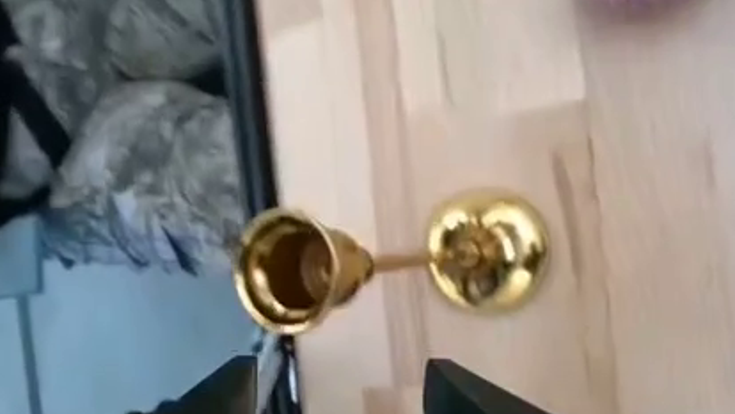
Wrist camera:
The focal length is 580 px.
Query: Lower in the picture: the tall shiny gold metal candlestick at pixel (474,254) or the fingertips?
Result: the fingertips
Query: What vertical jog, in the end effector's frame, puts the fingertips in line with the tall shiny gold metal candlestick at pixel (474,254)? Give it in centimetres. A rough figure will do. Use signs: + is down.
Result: 4
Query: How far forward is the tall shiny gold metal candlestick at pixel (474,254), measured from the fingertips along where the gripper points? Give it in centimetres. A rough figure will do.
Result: 20
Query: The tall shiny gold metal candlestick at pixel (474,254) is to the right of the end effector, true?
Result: yes
